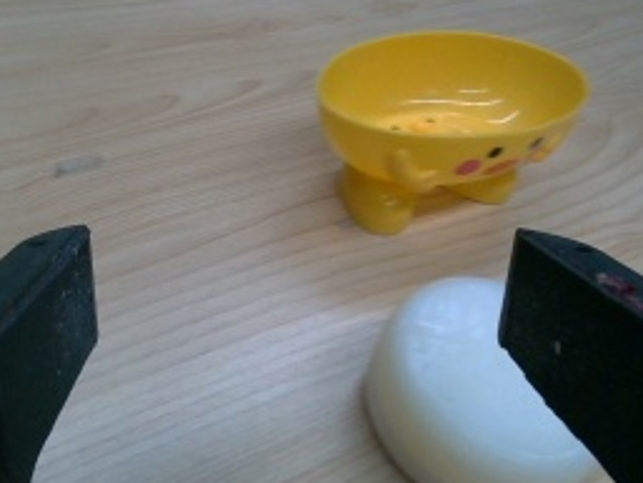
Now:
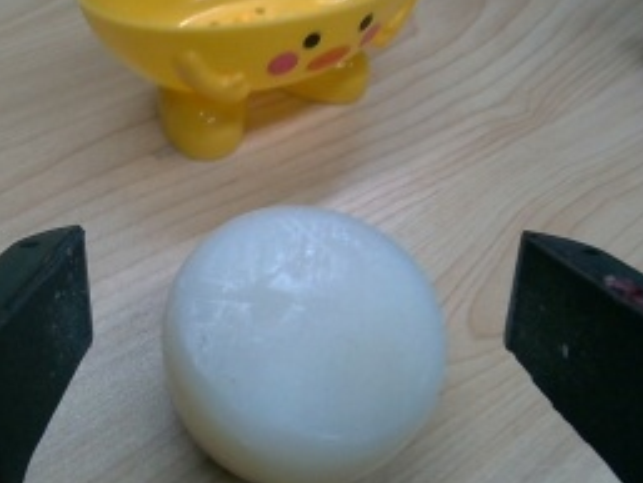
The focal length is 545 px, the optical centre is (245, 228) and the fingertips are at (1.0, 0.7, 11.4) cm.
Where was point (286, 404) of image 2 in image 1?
[494, 424]
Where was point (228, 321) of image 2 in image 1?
[443, 356]
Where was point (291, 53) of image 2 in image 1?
[476, 161]
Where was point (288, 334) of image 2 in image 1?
[491, 372]
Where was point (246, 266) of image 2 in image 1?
[452, 317]
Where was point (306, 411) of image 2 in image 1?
[512, 431]
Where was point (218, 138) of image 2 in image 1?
[395, 219]
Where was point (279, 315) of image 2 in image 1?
[480, 357]
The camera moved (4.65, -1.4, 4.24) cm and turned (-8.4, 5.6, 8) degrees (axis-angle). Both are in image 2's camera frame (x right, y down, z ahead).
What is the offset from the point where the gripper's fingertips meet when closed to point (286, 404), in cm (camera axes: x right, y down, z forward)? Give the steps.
Match in image 1: (494, 424)
Lens distortion: small
Corrected for the turn = (494, 424) rotated by (8.4, -5.6, -8) degrees = (442, 302)
Disparity in x = 442 - 286 = 156 px
Pixels from centre = 442 - 245 = 197 px
Depth = (focal length × move right - pixels from centre × move ahead) / disparity = (545 × 4.65 - 197 × 4.24) / 156 = (2534.25 - 835.28) / 156 = 1698.97 / 156 = 10.9 cm
Right of the camera = (x - centre x) × depth / focal length = (286 - 245) × 10.9 / 545 = 0.8 cm
Down from the camera = (y - centre y) × depth / focal length = (404 - 228) × 10.9 / 545 = 3.5 cm
From the fingertips = (right, down, depth) - fingertips = (0.8, 3.5, 10.9) - (1.0, 0.7, 11.4) = (-0.2, 2.8, -0.5) cm
Is that point where the fingertips would close? no
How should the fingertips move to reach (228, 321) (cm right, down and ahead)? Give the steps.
Match in image 1: (443, 356)
Lens distortion: small
Corrected for the turn = (443, 356) rotated by (8.4, -5.6, -8) degrees = (391, 248)
Disparity in x = 391 - 228 = 163 px
Pixels from centre = 391 - 245 = 146 px
Depth = (focal length × move right - pixels from centre × move ahead) / disparity = (545 × 4.65 - 146 × 4.24) / 163 = (2534.25 - 619.04) / 163 = 1915.21 / 163 = 11.7 cm
Right of the camera = (x - centre x) × depth / focal length = (228 - 245) × 11.7 / 545 = -0.4 cm
Down from the camera = (y - centre y) × depth / focal length = (321 - 228) × 11.7 / 545 = 2.0 cm
From the fingertips = (right, down, depth) - fingertips = (-0.4, 2.0, 11.7) - (1.0, 0.7, 11.4) = (-1.4, 1.3, 0.3) cm
Is that point where the fingertips would close? maybe
